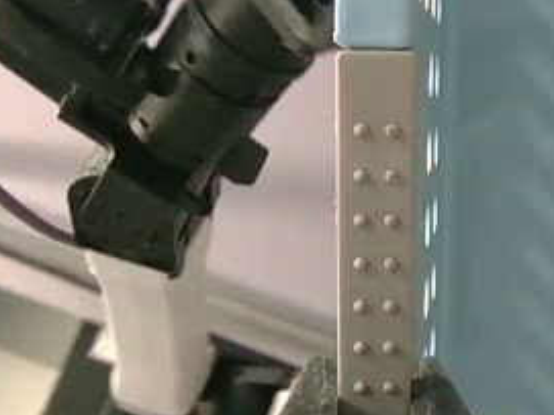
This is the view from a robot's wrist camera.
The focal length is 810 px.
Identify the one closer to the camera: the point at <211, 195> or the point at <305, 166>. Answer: The point at <211, 195>
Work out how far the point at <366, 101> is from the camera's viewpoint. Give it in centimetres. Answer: 11.1 cm
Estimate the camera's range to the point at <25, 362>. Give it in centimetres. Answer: 369.0 cm
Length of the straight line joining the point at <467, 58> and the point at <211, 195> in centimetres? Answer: 26.5 cm
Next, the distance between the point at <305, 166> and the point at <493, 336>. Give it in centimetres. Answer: 58.0 cm
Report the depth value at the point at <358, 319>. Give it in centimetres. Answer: 11.4 cm
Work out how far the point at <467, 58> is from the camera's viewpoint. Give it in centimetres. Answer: 19.3 cm
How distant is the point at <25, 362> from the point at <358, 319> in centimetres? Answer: 380.9 cm
